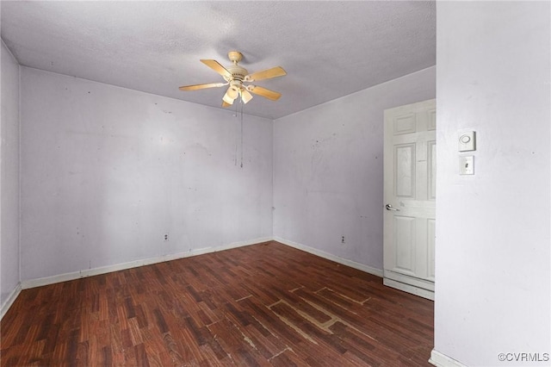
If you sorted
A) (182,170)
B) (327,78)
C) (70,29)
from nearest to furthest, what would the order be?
(70,29) < (327,78) < (182,170)

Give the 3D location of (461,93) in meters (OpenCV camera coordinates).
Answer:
(1.24, -0.60, 1.54)

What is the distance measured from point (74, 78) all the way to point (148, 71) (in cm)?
112

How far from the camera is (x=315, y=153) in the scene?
427 cm

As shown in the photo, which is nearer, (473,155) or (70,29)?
(473,155)

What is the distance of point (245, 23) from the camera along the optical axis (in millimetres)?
1979

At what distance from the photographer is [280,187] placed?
16.6 feet

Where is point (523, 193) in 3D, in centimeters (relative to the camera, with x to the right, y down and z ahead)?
(140, 6, 129)

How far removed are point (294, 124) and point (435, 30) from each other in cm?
279

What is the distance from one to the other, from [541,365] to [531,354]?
0.05 m

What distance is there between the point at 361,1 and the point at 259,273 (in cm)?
321

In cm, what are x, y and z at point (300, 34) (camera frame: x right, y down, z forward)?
(23, -138, 213)

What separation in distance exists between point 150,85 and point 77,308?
114 inches

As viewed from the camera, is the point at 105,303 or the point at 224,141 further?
the point at 224,141

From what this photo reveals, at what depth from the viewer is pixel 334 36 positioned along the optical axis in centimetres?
217

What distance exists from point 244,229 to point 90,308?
2.73 meters

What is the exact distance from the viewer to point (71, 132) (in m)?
3.11

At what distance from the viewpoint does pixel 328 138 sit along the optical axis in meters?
4.03

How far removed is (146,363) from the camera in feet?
5.42

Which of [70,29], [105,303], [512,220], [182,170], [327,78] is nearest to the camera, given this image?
[512,220]

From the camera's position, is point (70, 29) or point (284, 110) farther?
point (284, 110)

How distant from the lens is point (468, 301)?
1.50m

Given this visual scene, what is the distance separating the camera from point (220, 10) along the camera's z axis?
1836 millimetres
